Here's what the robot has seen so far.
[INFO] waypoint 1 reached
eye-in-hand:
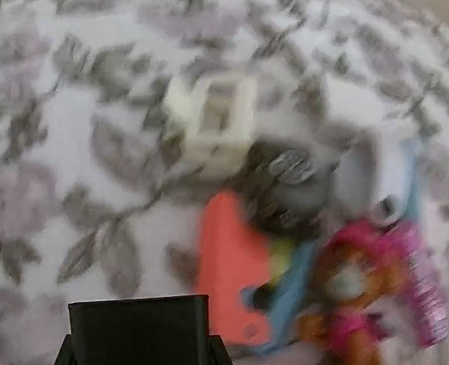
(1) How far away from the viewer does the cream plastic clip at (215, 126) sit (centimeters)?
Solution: 18.2
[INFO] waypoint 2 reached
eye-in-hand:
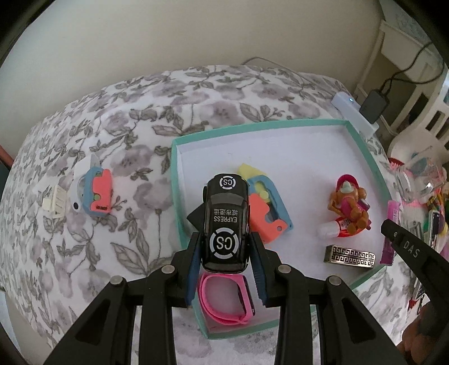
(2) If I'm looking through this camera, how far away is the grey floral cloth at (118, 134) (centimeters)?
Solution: 25.9
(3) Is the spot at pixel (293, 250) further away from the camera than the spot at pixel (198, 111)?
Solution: No
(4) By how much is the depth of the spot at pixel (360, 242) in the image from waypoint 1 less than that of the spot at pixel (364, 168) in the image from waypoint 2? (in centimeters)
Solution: 6.1
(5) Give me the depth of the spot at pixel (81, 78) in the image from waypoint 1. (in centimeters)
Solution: 21.3
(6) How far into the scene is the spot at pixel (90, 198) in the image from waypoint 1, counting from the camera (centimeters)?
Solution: 17.6
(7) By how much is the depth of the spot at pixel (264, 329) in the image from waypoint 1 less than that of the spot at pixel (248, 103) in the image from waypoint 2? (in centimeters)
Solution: 13.1
